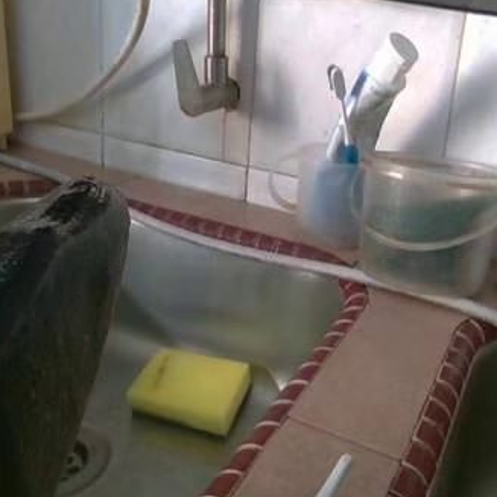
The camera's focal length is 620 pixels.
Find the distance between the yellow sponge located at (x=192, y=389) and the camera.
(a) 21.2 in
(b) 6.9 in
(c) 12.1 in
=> a
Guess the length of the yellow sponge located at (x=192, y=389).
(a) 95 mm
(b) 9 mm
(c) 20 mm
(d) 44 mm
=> a
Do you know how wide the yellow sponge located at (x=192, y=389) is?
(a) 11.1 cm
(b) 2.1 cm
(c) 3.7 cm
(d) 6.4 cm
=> d
